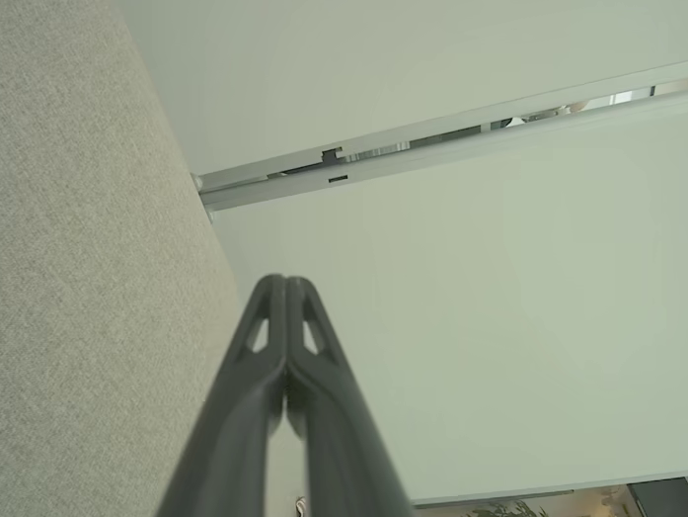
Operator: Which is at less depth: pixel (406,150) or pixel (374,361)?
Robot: pixel (406,150)
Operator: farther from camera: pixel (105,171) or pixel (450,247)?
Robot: pixel (450,247)
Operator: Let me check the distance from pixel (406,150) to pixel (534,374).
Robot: about 618 millimetres
